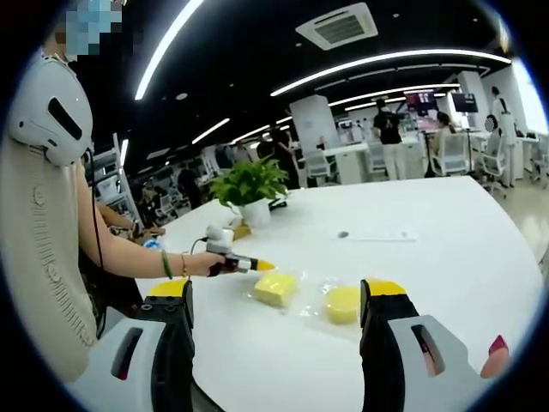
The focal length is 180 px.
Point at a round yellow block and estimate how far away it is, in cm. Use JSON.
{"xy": [344, 298], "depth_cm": 29.6}
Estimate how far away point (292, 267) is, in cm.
50.6
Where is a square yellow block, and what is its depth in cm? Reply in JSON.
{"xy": [275, 287], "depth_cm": 38.3}
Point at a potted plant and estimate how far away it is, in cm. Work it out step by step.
Location: (250, 184)
Opposite edges: (237, 206), (272, 159)
Apparent size = sqrt((272 - 237)**2 + (206 - 159)**2) = 59 px
True size ~ 27.9 cm
Distance = focal length * true size / apparent size = 180 * 27.9 / 59 = 85.1 cm
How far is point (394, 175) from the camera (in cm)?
239.8
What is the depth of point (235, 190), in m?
0.80
